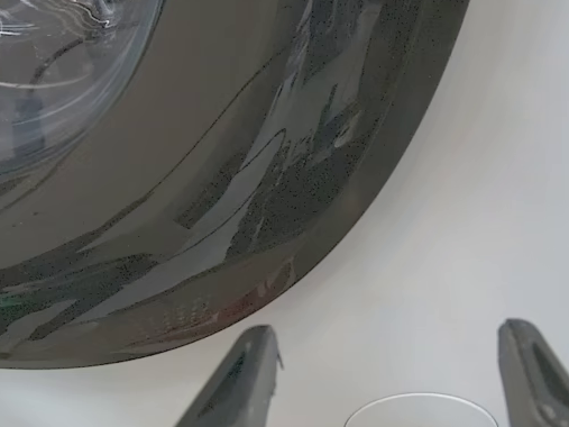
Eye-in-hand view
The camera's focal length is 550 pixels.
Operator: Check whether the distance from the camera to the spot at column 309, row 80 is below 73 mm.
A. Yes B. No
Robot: B
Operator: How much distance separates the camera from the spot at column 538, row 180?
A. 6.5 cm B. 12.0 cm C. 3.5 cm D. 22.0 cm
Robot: D
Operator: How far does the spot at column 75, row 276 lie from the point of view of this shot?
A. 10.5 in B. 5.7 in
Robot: A
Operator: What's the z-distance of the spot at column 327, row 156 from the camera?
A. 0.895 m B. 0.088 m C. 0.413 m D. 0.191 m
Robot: D
